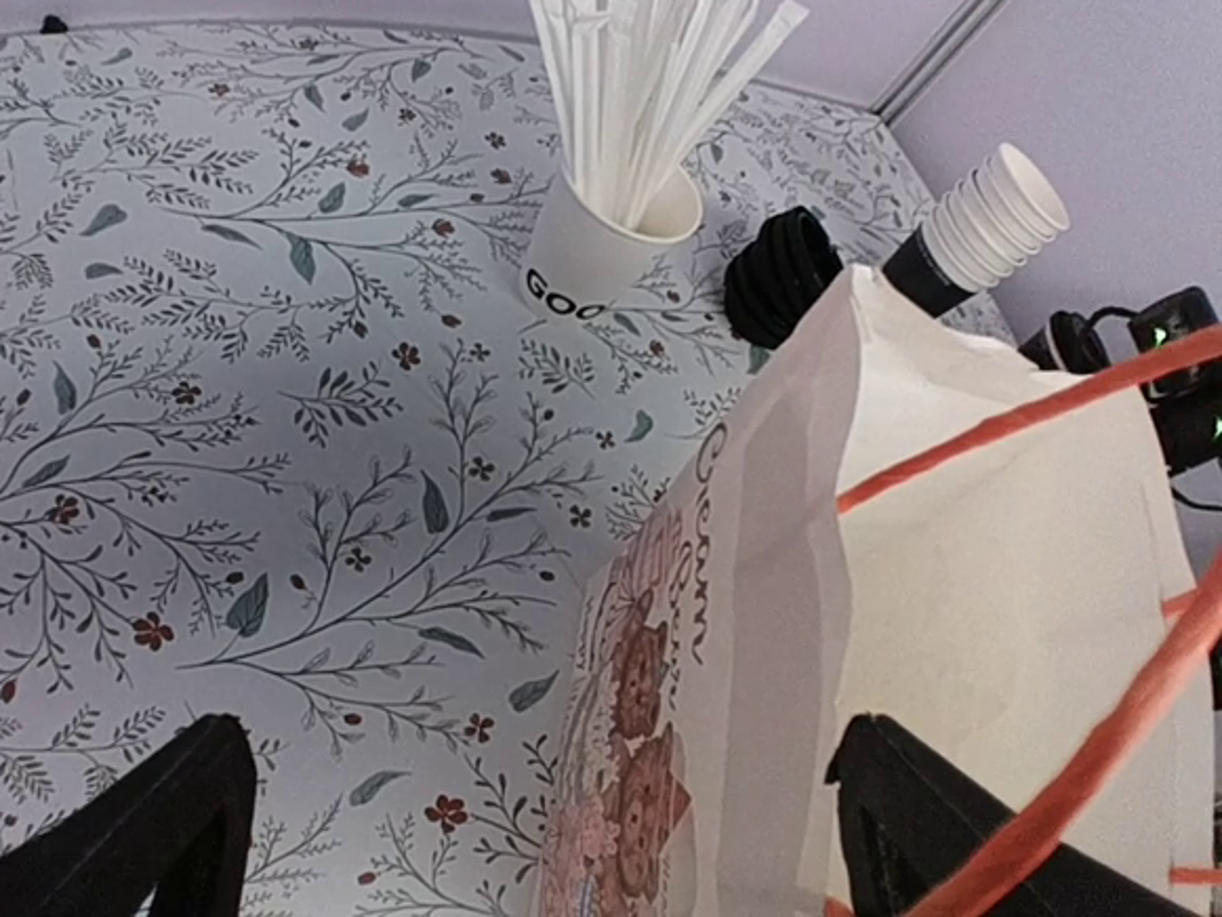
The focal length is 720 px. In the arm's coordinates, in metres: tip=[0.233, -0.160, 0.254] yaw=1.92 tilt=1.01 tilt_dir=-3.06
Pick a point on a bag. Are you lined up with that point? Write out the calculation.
Bag: pixel (751, 558)
Spot straight below the gripper: (340, 758)
Error right in the image ≈ 0.067 m
Error up in the image ≈ 0.047 m
Image right, in the arm's axes = (cos(yaw), sin(yaw)) = (cos(1.92), sin(1.92)) = (-0.342, 0.940)
Image up, in the arm's axes = (-sin(yaw), cos(yaw)) = (-0.940, -0.342)
Move = error right × image right + error up × image up = 0.067 × (-0.342, 0.940) + 0.047 × (-0.940, -0.342) = (-0.067, 0.047) m
New position = tip + move = (0.233, -0.160) + (-0.067, 0.047) = (0.166, -0.113) m
Length of the move = √((-0.067)² + 0.047²) = 0.082 m
Lined up (within 0.02 m)? 0.082 ≥ 0.02, so no
